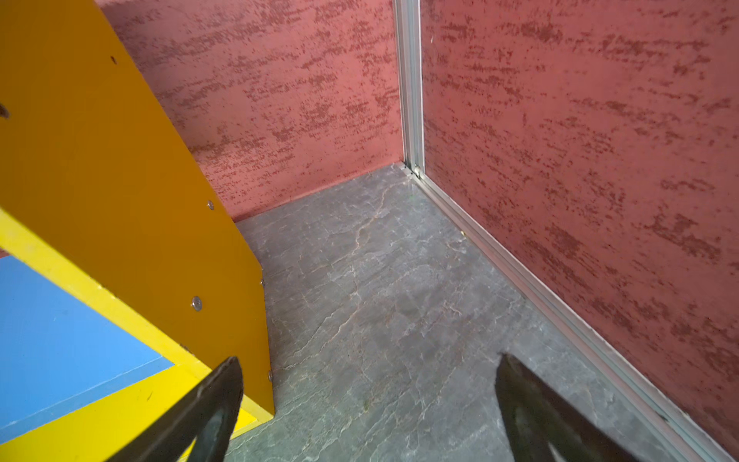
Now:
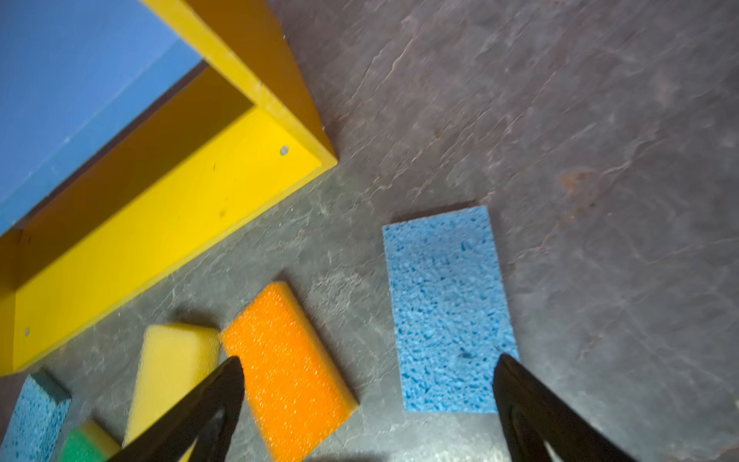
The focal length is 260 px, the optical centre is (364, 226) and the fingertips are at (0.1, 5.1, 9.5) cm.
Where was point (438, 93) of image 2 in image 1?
[370, 363]
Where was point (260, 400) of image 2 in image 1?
out of view
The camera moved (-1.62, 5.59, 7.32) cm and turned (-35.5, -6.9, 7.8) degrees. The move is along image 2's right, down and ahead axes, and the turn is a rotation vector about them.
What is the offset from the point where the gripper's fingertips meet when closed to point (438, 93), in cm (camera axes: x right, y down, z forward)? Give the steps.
Match in image 1: (370, 363)
Lens distortion: small, but non-square pixels can throw off triangulation
Depth ≈ 22.4 cm
Right of the camera ≈ 6.3 cm
Down from the camera ≈ -10.7 cm
From the fingertips = (right, down, depth) − fingertips = (6.3, -10.7, 22.4) − (0.1, 5.1, 9.5) = (6.2, -15.8, 12.9) cm
If I closed now, would that point be between the fingertips? no
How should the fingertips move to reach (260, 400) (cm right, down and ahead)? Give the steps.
Match in image 1: out of view, so can't triangulate
Depth ≈ 20.9 cm
Right of the camera ≈ -8.4 cm
Down from the camera ≈ 13.1 cm
From the fingertips = (right, down, depth) − fingertips = (-8.4, 13.1, 20.9) − (0.1, 5.1, 9.5) = (-8.5, 8.0, 11.4) cm
If I closed now, would that point be between the fingertips? no
